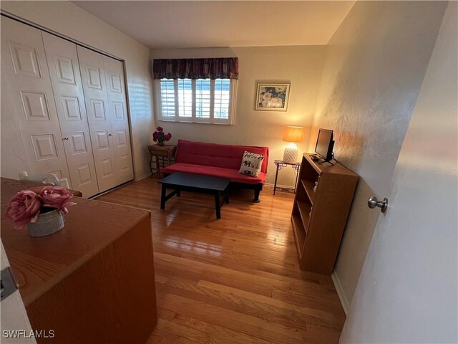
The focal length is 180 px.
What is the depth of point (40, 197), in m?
0.666
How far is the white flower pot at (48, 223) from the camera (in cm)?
73.8
